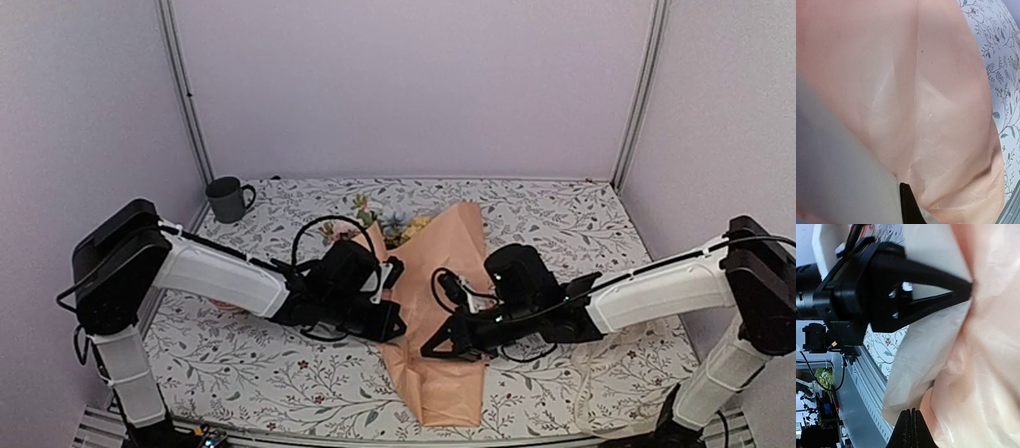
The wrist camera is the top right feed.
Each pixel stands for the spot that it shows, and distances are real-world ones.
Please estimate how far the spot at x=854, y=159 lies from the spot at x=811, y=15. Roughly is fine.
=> 0.11 m
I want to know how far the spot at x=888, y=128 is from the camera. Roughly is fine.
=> 0.10 m
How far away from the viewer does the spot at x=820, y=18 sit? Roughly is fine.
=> 0.09 m
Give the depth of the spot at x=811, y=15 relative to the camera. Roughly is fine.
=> 0.09 m
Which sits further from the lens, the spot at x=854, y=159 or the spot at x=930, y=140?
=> the spot at x=930, y=140
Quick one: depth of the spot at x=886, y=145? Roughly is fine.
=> 0.10 m
